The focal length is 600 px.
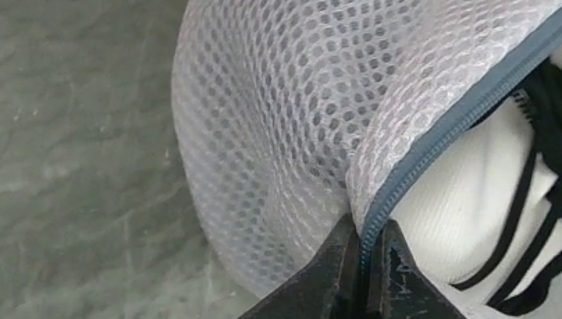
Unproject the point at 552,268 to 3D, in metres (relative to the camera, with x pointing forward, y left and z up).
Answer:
(0.196, -0.095, -0.038)

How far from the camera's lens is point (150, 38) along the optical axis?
22.9 centimetres

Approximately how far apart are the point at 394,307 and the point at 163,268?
15.4cm

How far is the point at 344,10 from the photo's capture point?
150 millimetres

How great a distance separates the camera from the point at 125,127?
0.738ft

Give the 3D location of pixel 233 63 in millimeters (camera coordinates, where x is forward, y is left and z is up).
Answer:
(164, 12, 25)

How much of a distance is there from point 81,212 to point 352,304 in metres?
0.148

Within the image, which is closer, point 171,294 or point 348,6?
point 348,6

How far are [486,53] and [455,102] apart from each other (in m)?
0.013

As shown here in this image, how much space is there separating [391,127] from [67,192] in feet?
0.437

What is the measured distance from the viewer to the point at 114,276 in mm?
222

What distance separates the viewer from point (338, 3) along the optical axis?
0.151 m

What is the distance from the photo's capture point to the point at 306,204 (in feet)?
0.501

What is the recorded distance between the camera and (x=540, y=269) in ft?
0.647

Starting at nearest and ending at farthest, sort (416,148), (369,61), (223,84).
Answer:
(416,148) < (369,61) < (223,84)

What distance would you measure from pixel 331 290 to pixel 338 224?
3.9 cm

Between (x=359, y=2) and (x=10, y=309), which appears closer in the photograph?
(x=359, y=2)

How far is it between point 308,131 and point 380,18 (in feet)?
0.110

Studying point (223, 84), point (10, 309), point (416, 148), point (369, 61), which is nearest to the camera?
point (416, 148)

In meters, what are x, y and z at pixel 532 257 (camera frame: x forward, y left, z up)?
(0.197, -0.087, -0.034)

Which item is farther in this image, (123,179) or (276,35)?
(123,179)

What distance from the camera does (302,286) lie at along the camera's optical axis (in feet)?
0.321

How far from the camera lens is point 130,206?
22.5 cm
